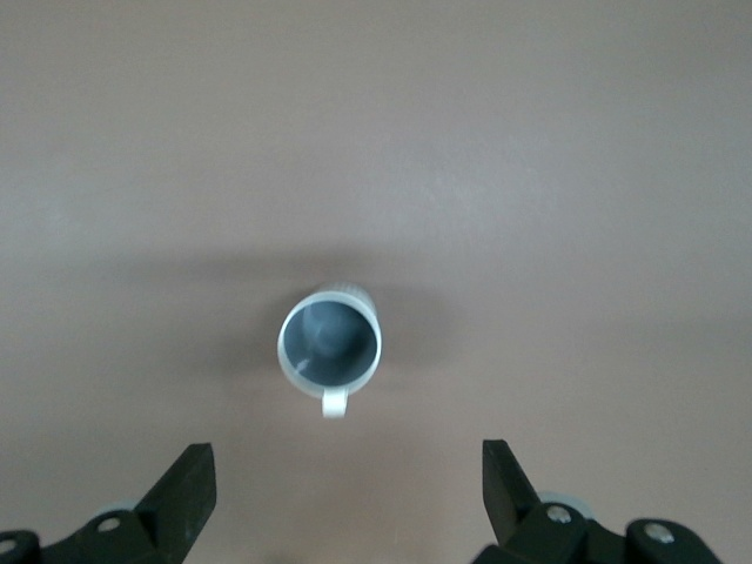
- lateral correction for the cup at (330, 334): 3 cm left
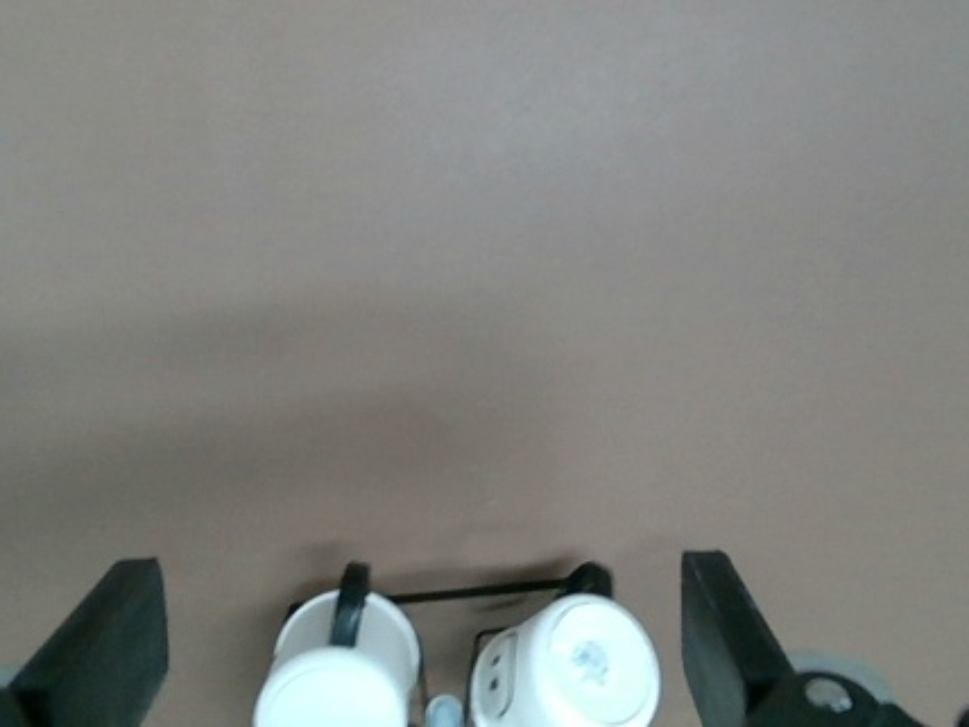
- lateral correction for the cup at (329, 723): 8 cm left
